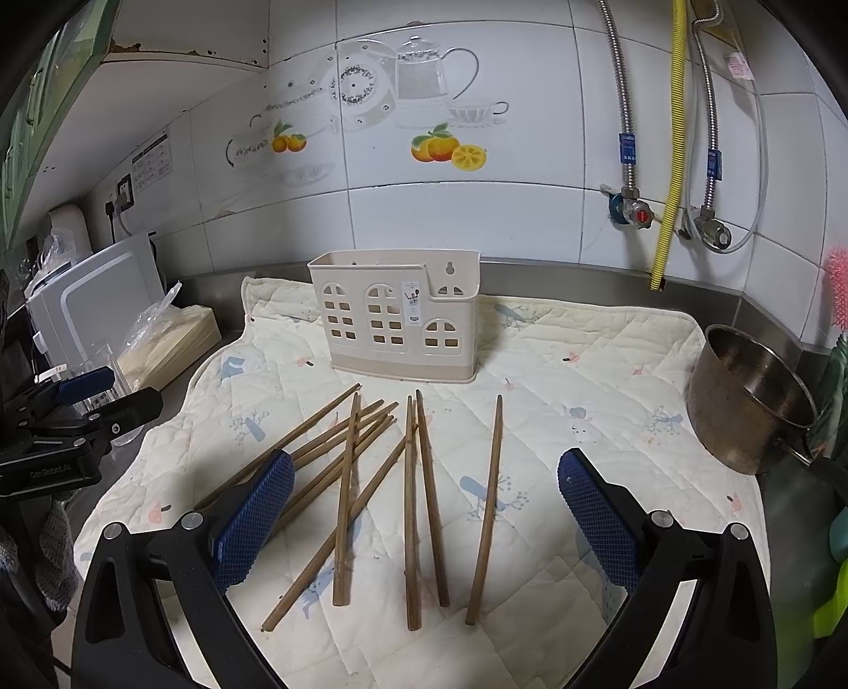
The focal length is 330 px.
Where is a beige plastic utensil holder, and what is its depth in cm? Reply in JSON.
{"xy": [394, 317], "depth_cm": 35.1}
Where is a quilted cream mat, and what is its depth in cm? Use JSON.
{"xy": [609, 414], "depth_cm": 31.3}
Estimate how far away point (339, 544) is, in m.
0.21
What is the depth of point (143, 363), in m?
0.39
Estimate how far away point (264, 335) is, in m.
0.49
